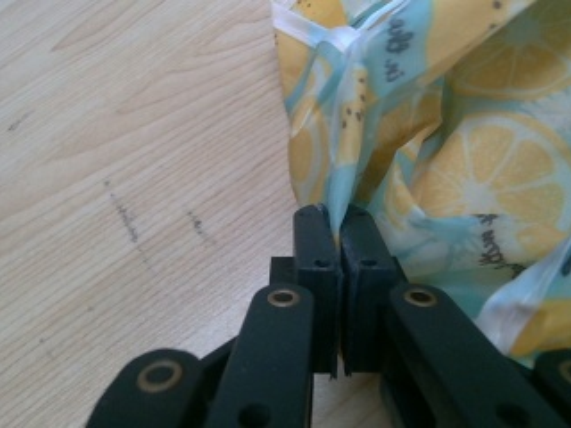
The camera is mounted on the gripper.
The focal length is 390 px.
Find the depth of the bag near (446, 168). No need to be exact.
About 0.12 m

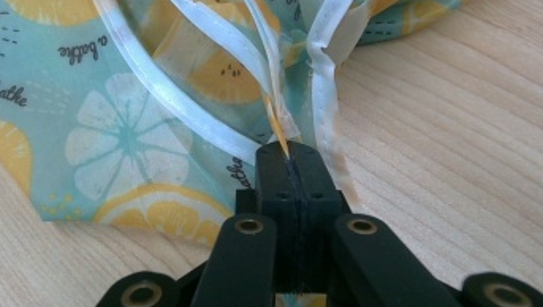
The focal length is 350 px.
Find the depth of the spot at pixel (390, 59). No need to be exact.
About 0.13 m

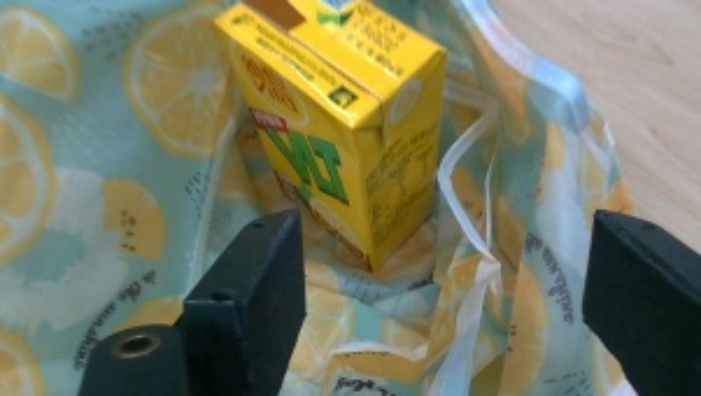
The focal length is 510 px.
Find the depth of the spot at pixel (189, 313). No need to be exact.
About 0.07 m

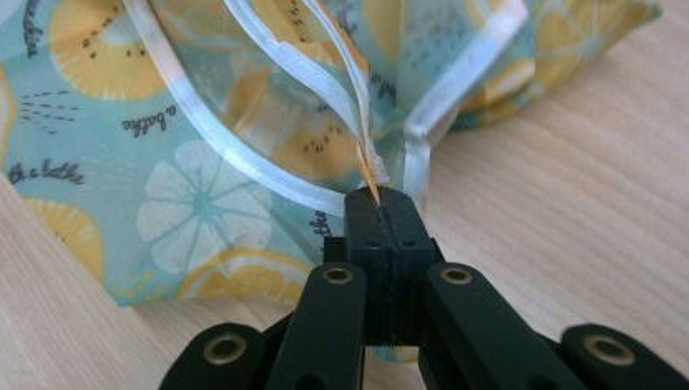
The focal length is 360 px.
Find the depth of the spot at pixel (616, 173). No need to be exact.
About 0.13 m

